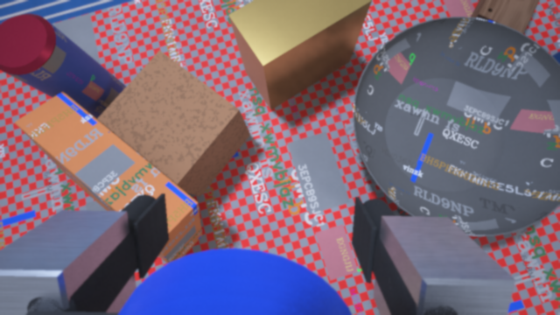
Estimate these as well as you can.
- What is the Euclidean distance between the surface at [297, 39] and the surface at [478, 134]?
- 0.23 meters.
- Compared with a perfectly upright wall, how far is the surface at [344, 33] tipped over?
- 0°.
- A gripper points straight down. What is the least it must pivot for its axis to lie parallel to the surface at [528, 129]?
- 50°.
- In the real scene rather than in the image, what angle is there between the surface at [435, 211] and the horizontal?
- 45°.
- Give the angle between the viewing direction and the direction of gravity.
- 12°.
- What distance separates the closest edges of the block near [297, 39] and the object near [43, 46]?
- 0.14 meters.
